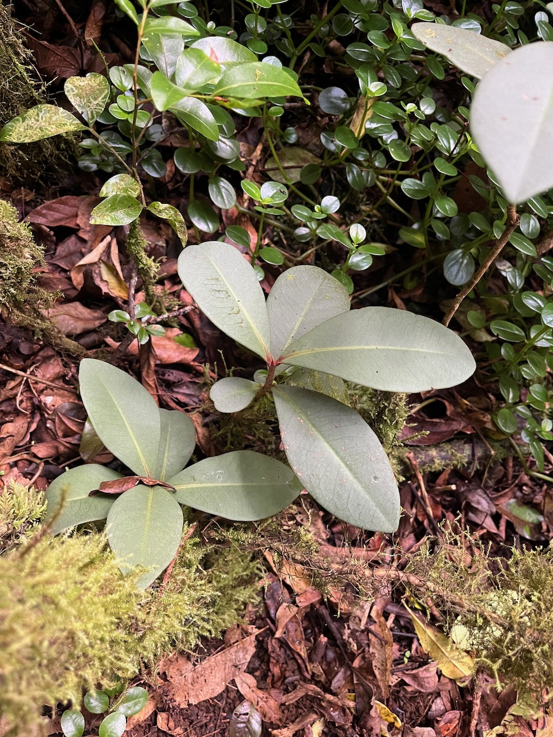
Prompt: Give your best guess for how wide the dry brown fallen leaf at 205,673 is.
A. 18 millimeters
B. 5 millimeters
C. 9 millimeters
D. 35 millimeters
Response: D.

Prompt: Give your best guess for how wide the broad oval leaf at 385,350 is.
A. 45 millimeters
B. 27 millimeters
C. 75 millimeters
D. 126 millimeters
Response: A.

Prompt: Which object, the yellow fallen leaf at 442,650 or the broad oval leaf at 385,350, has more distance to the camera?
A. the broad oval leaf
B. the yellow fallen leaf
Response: B.

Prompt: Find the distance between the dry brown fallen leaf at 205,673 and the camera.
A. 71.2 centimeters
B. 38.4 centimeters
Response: B.

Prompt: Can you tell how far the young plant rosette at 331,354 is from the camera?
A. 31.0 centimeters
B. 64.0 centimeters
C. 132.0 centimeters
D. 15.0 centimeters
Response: A.

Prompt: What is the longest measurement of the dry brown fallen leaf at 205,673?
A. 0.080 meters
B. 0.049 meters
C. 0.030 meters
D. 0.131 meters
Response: A.

